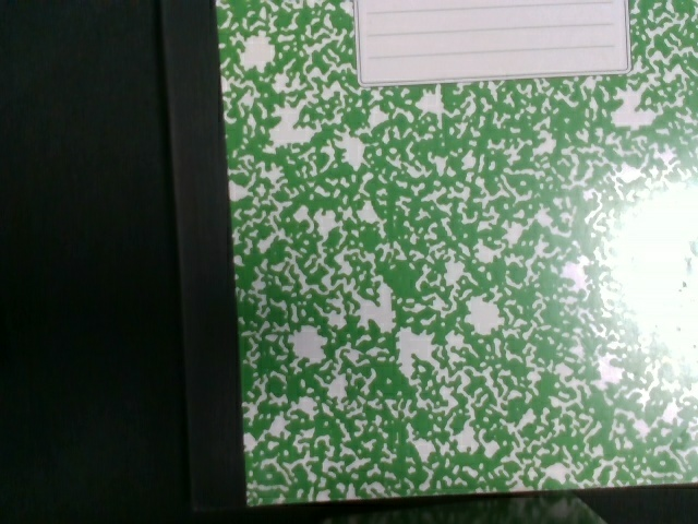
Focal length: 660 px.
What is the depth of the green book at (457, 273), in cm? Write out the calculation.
Physical size ≈ 13.5 cm
Edge pixels: (457, 82), (457, 492)
Apparent size = 492 - 82 = 410 px
Distance from the camera = focal length * physical size / apparent size = 660 * 13.5 / 410 = 21.7 cm
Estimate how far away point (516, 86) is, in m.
0.22
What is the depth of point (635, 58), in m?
0.22
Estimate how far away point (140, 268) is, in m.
0.23
